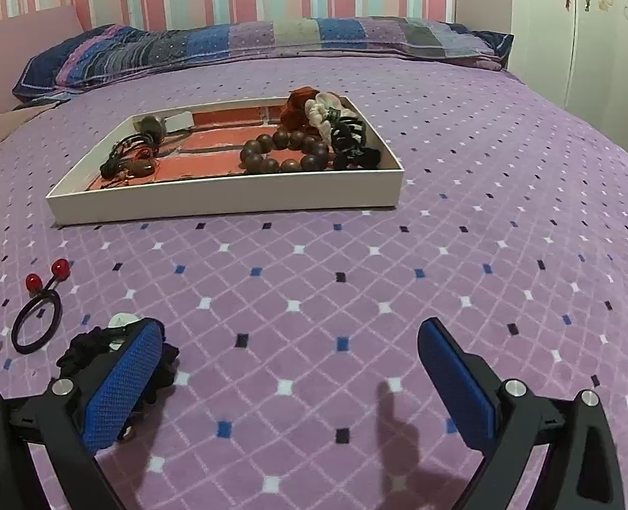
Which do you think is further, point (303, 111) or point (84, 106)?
point (84, 106)

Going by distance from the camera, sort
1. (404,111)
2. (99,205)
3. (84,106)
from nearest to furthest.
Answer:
1. (99,205)
2. (404,111)
3. (84,106)

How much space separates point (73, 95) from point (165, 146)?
3.335 ft

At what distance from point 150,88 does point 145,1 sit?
119.3 cm

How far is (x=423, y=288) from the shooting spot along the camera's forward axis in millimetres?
190

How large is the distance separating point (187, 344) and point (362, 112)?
0.43 metres

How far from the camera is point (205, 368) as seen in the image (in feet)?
0.49

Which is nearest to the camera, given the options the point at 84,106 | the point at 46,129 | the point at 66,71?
the point at 46,129

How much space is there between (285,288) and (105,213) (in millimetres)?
182

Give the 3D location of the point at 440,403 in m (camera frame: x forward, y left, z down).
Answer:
(0.133, -0.063, 0.073)

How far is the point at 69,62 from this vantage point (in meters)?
0.90

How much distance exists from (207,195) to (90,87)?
1232 millimetres

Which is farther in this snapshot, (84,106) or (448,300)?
(84,106)

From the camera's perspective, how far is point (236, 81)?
0.63 metres

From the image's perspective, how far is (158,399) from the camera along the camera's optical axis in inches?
5.19

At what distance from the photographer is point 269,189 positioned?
0.24m

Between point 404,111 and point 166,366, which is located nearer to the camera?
point 166,366

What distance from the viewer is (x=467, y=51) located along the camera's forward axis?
947 millimetres

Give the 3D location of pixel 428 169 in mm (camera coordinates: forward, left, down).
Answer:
(314, -125, -89)

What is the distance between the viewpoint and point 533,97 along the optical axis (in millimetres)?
683

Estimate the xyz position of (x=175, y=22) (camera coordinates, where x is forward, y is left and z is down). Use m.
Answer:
(1.278, 0.759, -1.312)

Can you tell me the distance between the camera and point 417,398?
13.6 centimetres

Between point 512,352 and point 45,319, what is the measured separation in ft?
0.99
